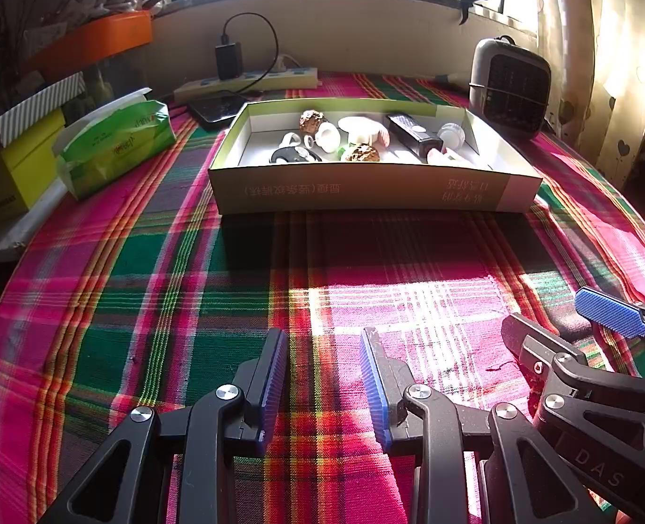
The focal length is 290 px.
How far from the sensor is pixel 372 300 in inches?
5.68

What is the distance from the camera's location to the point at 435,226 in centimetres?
18.2

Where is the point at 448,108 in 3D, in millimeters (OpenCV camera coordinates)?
(138, -169, 266)

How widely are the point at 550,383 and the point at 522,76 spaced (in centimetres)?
37.5

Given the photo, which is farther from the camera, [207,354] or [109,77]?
[109,77]

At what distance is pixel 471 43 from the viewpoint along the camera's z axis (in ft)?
1.475

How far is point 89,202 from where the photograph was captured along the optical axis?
21.5 cm

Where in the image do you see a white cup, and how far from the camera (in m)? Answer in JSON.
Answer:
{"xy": [328, 136], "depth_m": 0.231}

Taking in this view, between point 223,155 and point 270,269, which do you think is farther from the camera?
point 223,155

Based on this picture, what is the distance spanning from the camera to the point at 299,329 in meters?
0.134

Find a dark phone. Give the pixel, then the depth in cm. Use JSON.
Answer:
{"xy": [216, 108], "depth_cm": 33.2}

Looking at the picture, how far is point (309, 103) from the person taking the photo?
0.864ft

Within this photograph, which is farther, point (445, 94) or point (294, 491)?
point (445, 94)

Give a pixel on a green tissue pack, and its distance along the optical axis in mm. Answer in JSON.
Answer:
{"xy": [120, 145], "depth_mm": 228}

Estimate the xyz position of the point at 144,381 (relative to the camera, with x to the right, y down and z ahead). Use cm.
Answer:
(-8.5, 5.7, 11.2)

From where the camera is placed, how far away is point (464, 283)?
0.150m

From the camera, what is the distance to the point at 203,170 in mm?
236

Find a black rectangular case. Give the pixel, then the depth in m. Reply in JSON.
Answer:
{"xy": [412, 134], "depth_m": 0.236}

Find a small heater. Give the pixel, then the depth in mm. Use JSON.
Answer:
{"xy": [509, 84], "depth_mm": 263}

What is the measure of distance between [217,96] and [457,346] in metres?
0.451

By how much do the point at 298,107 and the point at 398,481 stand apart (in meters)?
0.306

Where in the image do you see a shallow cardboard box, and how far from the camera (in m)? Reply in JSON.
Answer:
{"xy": [370, 190], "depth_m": 0.177}

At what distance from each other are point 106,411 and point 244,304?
0.095m
